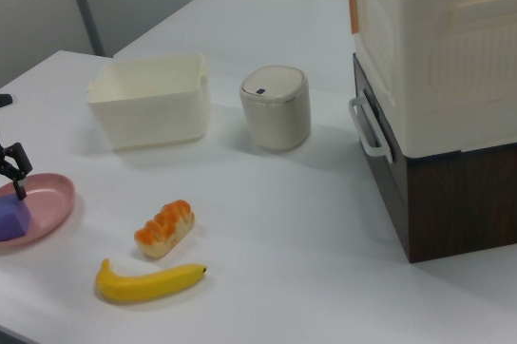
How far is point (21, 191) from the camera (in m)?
1.071
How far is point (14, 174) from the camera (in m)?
1.060
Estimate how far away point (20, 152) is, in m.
1.065
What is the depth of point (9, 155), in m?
1.048
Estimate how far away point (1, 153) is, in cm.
105.1
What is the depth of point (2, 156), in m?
1.053
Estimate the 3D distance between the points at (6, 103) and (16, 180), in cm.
14.3
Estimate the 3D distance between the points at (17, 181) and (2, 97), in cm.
15.6
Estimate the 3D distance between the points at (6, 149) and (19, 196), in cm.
9.0
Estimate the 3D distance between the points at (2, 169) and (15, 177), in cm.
2.6
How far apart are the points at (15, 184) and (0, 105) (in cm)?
14.9
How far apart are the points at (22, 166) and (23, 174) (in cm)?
1.4
